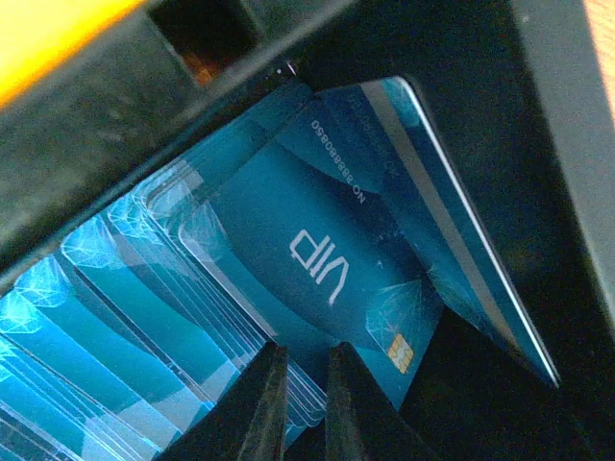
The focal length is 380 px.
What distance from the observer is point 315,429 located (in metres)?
0.113

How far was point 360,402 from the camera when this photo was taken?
6.2 cm

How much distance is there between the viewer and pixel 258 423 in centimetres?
5.7

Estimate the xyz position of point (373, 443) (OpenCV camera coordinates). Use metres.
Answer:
(0.009, 0.030, 0.052)

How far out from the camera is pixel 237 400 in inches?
2.45

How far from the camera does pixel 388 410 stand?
0.199 feet

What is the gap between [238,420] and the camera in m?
0.057

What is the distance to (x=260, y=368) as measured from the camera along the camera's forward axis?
2.92 inches

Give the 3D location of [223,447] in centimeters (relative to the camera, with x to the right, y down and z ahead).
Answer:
(-1.1, 3.0, 5.0)

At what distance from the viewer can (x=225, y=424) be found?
55mm

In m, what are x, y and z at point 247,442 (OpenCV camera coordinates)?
(-0.008, 0.030, 0.052)

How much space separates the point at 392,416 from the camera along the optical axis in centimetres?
5.9
